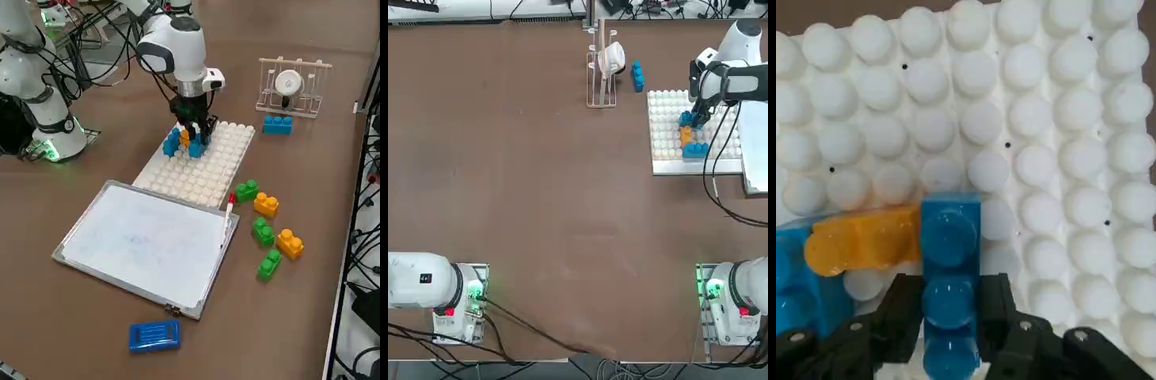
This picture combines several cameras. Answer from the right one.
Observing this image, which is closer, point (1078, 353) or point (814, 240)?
point (1078, 353)

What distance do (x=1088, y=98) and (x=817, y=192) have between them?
0.19 m

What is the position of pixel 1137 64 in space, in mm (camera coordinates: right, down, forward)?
(107, -78, 187)

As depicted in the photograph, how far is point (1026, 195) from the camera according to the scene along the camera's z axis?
0.674 feet

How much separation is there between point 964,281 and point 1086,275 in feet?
0.38

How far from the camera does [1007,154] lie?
0.21 meters

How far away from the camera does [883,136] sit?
200 millimetres

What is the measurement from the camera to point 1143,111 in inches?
7.44

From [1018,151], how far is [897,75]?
95 mm

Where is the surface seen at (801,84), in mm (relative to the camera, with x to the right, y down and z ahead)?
(-109, -70, 204)

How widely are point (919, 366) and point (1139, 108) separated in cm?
22.5

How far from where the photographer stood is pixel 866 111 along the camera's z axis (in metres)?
0.21

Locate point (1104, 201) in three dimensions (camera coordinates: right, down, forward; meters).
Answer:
(0.090, 0.007, 0.196)

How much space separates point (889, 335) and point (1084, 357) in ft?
0.21

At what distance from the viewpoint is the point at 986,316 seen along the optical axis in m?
0.11

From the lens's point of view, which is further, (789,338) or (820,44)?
(820,44)

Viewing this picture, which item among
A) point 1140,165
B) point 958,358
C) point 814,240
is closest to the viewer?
point 958,358

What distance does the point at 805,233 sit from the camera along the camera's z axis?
7.07 inches

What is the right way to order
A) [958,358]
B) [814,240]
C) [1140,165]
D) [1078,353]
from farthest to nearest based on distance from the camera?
[1140,165], [814,240], [958,358], [1078,353]

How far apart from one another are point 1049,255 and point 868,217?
11.7 centimetres

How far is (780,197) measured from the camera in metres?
0.23

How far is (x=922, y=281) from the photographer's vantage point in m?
0.14

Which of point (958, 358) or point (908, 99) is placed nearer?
point (958, 358)
